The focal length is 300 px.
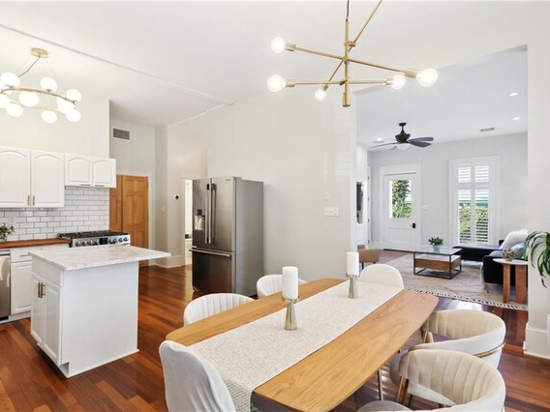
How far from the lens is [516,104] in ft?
17.4

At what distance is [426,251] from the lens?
20.5ft

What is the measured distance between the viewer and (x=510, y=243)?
5503mm

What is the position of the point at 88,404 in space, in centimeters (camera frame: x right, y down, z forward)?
(-125, 133, 198)

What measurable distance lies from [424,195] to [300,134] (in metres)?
5.67

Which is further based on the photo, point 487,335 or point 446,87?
point 446,87

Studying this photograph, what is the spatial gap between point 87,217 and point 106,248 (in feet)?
6.55

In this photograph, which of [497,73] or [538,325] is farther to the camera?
[497,73]

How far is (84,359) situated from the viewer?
7.76 ft

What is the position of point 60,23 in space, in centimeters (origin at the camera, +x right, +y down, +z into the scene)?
(-203, -172, 278)

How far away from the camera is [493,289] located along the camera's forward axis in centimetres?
492

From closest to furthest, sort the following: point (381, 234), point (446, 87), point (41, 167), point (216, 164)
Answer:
point (41, 167), point (446, 87), point (216, 164), point (381, 234)

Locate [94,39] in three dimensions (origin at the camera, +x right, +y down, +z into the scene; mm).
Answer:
(-1863, -1722, 3048)

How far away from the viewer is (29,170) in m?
3.65

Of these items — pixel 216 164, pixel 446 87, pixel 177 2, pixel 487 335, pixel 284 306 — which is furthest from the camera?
pixel 216 164

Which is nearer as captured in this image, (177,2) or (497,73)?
(177,2)

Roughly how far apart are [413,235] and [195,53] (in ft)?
24.5

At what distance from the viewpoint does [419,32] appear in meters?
3.11

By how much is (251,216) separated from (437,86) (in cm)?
329

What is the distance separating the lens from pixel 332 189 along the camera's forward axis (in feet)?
13.1

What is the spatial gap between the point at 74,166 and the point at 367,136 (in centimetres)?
623

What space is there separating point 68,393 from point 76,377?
19cm

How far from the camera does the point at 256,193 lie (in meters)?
4.51
